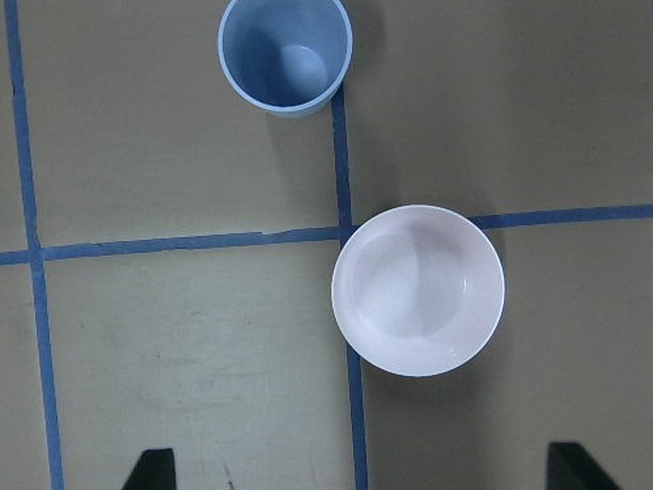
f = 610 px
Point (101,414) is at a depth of 0.48 metres.
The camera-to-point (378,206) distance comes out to 0.46 metres.
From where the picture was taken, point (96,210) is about 0.46 metres away.
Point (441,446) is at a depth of 0.48 metres.
